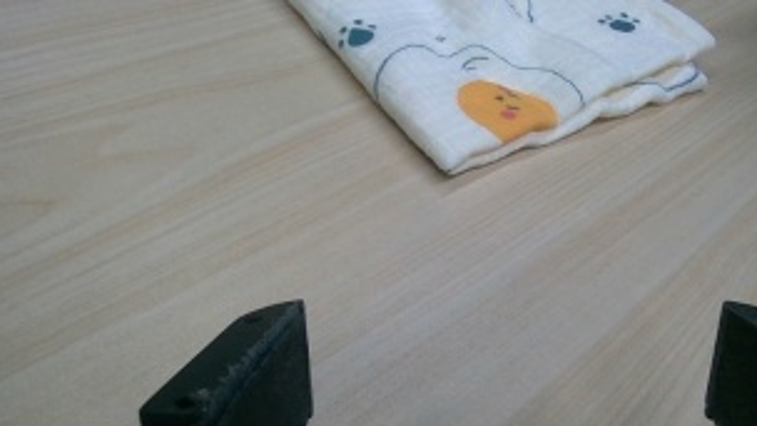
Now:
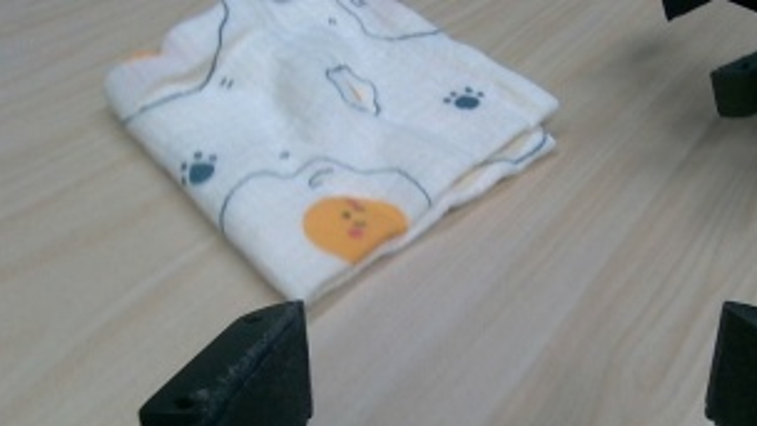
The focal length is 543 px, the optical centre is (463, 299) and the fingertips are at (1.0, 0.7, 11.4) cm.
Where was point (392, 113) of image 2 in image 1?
[546, 24]
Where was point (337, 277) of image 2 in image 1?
[486, 152]
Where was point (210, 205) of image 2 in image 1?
[367, 66]
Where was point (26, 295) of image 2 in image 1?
[179, 118]
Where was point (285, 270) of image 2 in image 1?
[437, 131]
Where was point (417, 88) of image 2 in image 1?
[571, 7]
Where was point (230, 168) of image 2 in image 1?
[389, 36]
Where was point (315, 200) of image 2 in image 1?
[469, 80]
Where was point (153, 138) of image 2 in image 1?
[313, 3]
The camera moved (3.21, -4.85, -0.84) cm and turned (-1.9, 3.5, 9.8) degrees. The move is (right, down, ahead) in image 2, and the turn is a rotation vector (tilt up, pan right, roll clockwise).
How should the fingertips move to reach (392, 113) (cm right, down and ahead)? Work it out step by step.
Same point in image 1: (546, 24)
Lens distortion: small
With the camera's turn undone = (546, 24) rotated by (1.9, -3.5, -9.8) degrees = (464, -5)
Disparity in y = -5 − 113 = -118 px
Pixels from centre = -5 − 299 = -304 px
Depth = (focal length × move down − pixels from centre × move ahead) ÷ disparity = (543 × (-4.85) − (-304) × (-0.84)) ÷ (-118) = (-2633.55 − 255.36) ÷ (-118) = -2888.91 ÷ (-118) = 24.5 cm
Right of the camera = (x − centre x) × depth ÷ focal length = (392 − 463) × 24.5 ÷ 543 = -3.2 cm
Down from the camera = (y − centre y) × depth ÷ focal length = (113 − 299) × 24.5 ÷ 543 = -8.4 cm
Offset = (right, down, depth) − fingertips = (-3.2, -8.4, 24.5) − (1.0, 0.7, 11.4) = (-4.2, -9.1, 13.1) cm
Between the fingers? no
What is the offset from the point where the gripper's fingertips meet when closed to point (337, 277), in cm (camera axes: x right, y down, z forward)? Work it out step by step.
Same point in image 1: (486, 152)
Lens distortion: small
With the camera's turn undone = (486, 152) rotated by (1.9, -3.5, -9.8) degrees = (426, 134)
Disparity in y = 134 − 277 = -143 px
Pixels from centre = 134 − 299 = -165 px
Depth = (focal length × move down − pixels from centre × move ahead) ÷ disparity = (543 × (-4.85) − (-165) × (-0.84)) ÷ (-143) = (-2633.55 − 138.6) ÷ (-143) = -2772.15 ÷ (-143) = 19.4 cm
Right of the camera = (x − centre x) × depth ÷ focal length = (337 − 463) × 19.4 ÷ 543 = -4.5 cm
Down from the camera = (y − centre y) × depth ÷ focal length = (277 − 299) × 19.4 ÷ 543 = -0.8 cm
Offset = (right, down, depth) − fingertips = (-4.5, -0.8, 19.4) − (1.0, 0.7, 11.4) = (-5.5, -1.5, 8.0) cm
Between the fingers? no
